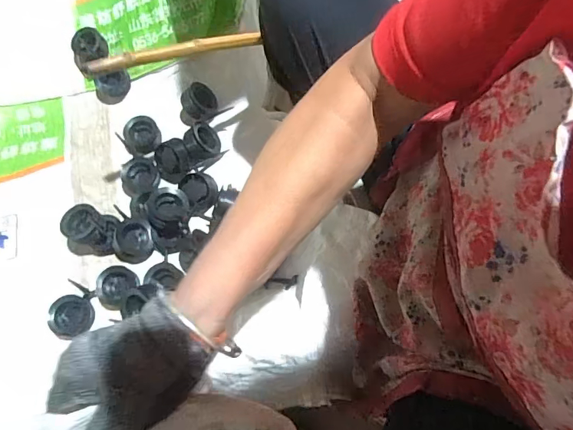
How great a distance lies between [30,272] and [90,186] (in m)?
0.166

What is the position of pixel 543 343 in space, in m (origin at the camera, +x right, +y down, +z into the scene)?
(0.127, 0.064, 0.214)

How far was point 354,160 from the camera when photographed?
0.297 meters

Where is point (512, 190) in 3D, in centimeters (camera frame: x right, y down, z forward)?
(11.9, -1.3, 22.7)

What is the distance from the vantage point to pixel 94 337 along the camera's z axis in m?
0.260

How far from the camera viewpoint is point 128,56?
1.726 ft

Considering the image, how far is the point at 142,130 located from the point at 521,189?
65.8cm

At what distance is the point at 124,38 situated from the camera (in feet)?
2.637

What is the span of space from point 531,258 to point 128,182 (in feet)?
2.074

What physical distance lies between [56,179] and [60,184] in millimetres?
13

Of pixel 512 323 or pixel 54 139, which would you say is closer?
pixel 512 323

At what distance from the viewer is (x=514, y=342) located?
0.231 meters

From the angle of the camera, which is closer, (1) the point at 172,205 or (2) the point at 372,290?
(2) the point at 372,290

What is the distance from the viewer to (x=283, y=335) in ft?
1.585

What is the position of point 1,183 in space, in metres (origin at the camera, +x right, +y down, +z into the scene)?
(-0.492, -0.055, 0.735)

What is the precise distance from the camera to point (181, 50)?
55.4 cm

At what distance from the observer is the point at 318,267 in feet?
1.606

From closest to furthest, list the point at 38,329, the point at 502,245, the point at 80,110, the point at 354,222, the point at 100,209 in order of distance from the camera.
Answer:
the point at 502,245, the point at 354,222, the point at 38,329, the point at 100,209, the point at 80,110

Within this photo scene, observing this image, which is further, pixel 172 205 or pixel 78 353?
pixel 172 205

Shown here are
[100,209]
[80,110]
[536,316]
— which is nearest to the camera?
[536,316]

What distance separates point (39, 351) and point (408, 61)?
0.614 metres

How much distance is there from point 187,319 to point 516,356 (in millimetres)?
186

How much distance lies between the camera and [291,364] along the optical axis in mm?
477
